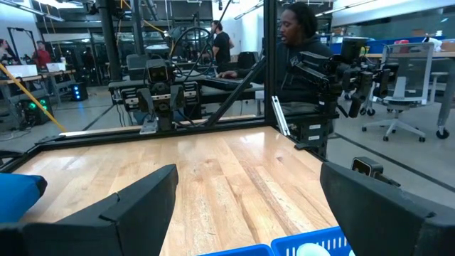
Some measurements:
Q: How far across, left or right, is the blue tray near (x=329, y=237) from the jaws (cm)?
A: Just about 10.5 cm to the right.
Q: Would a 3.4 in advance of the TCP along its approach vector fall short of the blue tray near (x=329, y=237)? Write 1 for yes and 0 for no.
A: 1
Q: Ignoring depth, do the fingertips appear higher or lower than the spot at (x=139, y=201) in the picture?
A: In the picture, the fingertips appear higher than the spot at (x=139, y=201).
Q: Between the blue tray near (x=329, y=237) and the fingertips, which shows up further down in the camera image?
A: In the camera image, the blue tray near (x=329, y=237) appears further down.
